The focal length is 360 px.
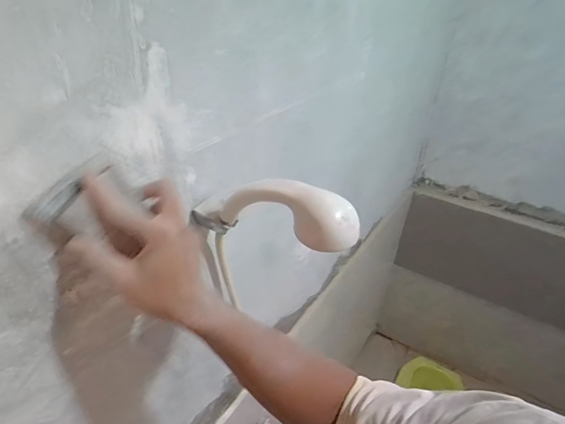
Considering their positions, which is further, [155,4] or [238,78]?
[238,78]

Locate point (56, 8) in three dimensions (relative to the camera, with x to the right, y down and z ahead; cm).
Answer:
(-17.7, -15.9, 28.2)

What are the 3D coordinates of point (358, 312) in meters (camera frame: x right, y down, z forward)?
(0.455, 0.599, 2.154)

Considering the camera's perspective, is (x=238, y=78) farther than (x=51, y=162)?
Yes

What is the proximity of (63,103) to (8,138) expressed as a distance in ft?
0.169

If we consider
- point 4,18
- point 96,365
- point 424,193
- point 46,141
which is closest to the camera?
point 4,18

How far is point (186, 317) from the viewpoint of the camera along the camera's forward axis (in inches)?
14.52

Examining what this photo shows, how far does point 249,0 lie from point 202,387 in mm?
717

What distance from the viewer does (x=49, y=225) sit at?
13.10 inches

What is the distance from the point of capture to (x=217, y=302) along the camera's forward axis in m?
0.393

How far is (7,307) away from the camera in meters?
0.337

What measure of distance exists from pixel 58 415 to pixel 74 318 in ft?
0.438

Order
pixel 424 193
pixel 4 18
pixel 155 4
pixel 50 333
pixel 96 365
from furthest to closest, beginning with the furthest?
pixel 424 193 > pixel 96 365 > pixel 50 333 > pixel 155 4 > pixel 4 18

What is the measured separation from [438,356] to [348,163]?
1.301 meters

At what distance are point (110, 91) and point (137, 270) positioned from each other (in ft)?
0.568

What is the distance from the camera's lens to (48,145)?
313mm

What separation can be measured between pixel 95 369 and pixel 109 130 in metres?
0.301

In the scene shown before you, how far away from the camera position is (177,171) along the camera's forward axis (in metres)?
0.448

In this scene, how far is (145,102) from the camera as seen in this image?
0.376 metres

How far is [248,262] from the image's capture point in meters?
1.109

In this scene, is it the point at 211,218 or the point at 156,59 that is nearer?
the point at 156,59

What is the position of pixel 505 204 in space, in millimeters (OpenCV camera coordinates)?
(881, -30, 1430)

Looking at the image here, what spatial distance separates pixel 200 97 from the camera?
0.439 metres
